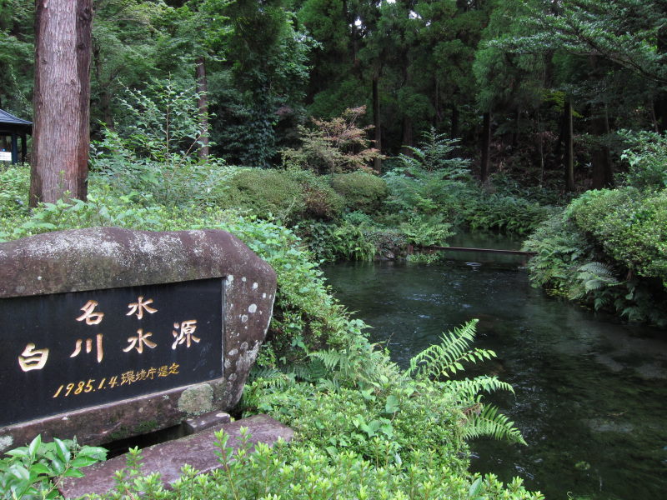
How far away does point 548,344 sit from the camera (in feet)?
20.3

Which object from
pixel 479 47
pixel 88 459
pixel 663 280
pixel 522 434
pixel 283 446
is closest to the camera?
pixel 88 459

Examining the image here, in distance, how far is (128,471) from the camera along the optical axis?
2.28 m

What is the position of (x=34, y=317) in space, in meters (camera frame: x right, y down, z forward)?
(-1.47, 0.33, 2.36)

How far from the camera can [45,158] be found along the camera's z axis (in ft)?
15.3

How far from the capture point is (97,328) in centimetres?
255

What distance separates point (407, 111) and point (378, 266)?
11915 millimetres

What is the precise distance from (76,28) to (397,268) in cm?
859

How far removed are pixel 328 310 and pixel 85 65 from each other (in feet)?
11.4

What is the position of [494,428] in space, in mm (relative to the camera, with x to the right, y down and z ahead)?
(1155, 1280, 3420)

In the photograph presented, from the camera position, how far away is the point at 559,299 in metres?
8.55

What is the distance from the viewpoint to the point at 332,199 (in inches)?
514

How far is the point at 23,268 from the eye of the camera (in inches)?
90.2

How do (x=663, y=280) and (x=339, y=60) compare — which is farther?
(x=339, y=60)

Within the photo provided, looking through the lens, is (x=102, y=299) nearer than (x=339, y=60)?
Yes

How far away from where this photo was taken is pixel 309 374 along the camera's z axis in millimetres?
3795

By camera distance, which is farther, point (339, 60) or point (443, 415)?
point (339, 60)

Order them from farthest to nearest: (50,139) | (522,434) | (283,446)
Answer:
(50,139)
(522,434)
(283,446)

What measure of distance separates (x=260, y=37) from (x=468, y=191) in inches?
457

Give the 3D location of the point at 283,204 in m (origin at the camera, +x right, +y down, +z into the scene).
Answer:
(-1.20, -1.08, 11.41)

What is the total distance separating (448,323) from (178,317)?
499cm

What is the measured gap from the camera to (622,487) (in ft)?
10.8

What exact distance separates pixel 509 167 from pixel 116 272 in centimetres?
2560
